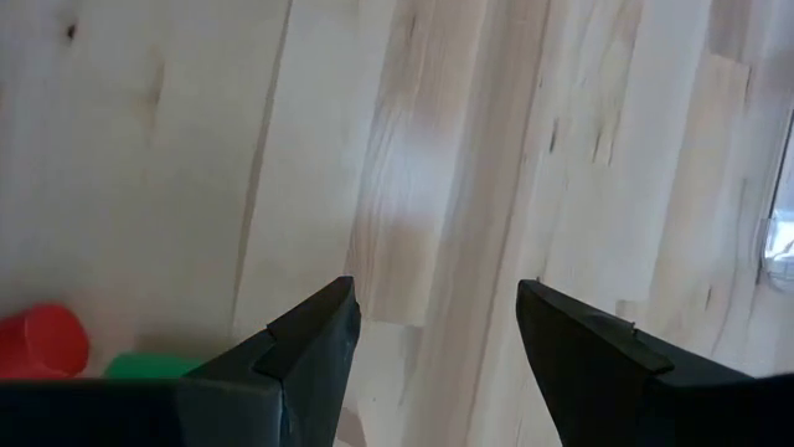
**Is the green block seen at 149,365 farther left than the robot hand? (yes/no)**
yes

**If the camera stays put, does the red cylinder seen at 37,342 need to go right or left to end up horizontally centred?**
right

